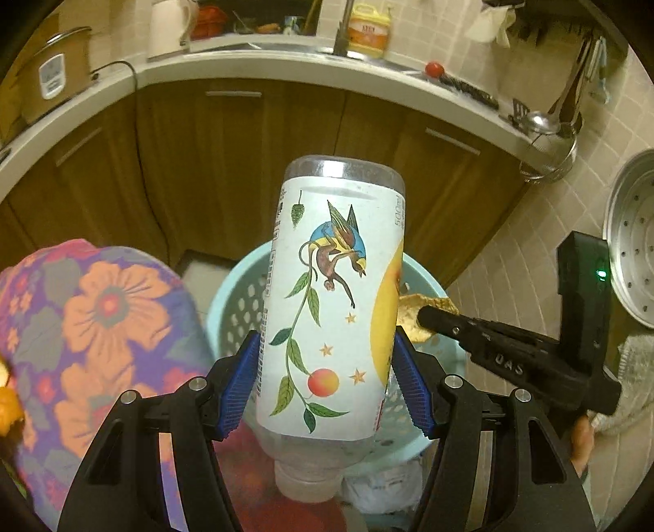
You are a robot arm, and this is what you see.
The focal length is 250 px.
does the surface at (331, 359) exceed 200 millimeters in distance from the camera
Nope
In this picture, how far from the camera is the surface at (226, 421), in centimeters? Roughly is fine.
I'd estimate 7 centimeters.
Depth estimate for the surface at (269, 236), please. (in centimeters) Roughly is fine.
Somewhere near 79 centimeters.
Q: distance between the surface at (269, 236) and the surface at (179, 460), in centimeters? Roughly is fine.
Somewhere around 78 centimeters.
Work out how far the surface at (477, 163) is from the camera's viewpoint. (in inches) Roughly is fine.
Its depth is about 19 inches.
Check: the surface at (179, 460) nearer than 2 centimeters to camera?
Nope
